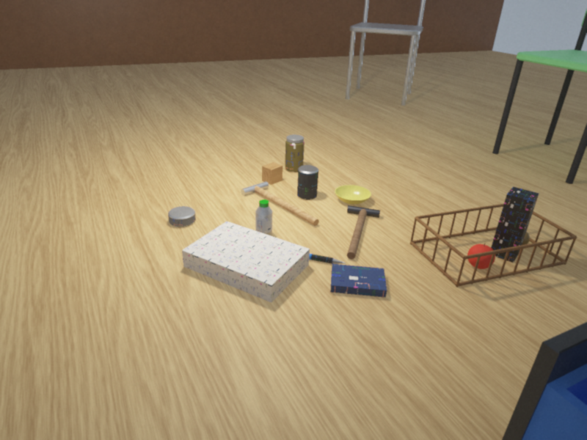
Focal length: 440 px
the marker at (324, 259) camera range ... 121.9 cm.
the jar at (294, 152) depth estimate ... 175.9 cm.
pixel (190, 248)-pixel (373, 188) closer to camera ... Pixel (190, 248).
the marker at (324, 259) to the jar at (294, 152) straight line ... 66.6 cm.
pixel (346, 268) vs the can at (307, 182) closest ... Pixel (346, 268).
